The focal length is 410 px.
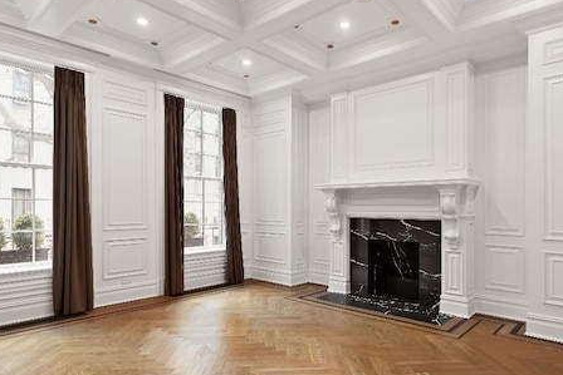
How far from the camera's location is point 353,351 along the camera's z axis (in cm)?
330

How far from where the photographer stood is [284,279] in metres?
6.16

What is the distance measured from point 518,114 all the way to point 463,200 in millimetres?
1062

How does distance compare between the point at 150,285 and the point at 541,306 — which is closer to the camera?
the point at 541,306

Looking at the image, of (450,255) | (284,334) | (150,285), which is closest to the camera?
(284,334)

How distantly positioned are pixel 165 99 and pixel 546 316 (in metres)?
5.04

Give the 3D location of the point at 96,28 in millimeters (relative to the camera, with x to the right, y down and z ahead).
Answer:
(-1988, -1713, 4650)

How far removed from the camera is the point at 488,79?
456 cm

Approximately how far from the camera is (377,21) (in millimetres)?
4366

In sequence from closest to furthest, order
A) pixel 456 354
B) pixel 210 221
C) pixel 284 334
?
pixel 456 354
pixel 284 334
pixel 210 221

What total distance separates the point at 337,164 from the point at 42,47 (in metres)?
3.70

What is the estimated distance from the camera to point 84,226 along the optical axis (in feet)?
15.5

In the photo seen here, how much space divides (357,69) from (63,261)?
4128 millimetres

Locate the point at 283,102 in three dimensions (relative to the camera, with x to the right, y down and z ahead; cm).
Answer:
(4, -129, 631)

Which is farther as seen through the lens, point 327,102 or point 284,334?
point 327,102

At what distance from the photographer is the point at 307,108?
21.2 feet

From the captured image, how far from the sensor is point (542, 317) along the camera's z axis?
355 centimetres

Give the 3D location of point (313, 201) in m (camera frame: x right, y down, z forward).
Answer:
(0.51, 0.22, 6.34)

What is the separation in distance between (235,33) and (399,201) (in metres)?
2.74

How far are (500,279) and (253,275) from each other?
12.1 ft

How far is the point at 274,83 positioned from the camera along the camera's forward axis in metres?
6.09

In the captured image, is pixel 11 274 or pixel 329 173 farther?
pixel 329 173

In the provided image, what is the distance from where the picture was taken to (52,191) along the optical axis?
4.66 meters
